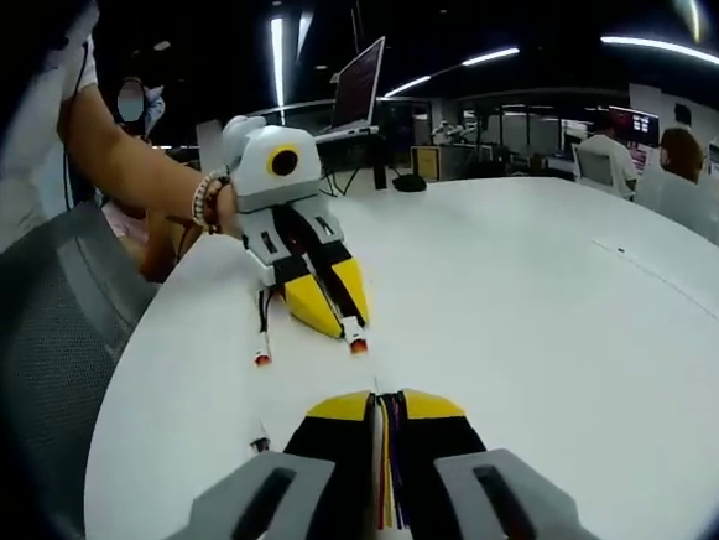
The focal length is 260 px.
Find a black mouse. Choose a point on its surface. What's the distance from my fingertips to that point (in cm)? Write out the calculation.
Where the fingertips would meet: pixel (402, 383), depth ≈ 12.8 cm
Black mouse: pixel (409, 183), depth ≈ 55.6 cm
Ahead = object depth − fingertip depth = 55.6 − 12.8 = 42.8 cm
Right of the fingertips ≈ 5.3 cm
Down from the fingertips ≈ -26.3 cm
Total distance = √(ahead² + right² + down²) = √(42.8² + 5.3² + (-26.3)²) = 50.5 cm
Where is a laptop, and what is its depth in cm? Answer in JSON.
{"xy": [355, 93], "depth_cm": 56.3}
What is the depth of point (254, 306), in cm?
21.3
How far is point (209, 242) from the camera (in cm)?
41.4
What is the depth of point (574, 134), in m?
3.159
